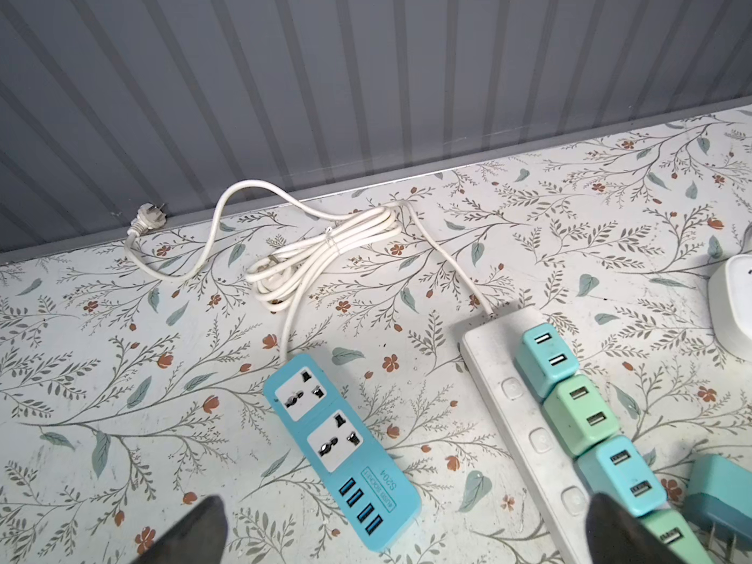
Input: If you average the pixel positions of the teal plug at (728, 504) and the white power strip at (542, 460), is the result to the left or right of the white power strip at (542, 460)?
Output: Right.
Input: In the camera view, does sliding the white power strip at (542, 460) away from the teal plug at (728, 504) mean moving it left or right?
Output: Left.
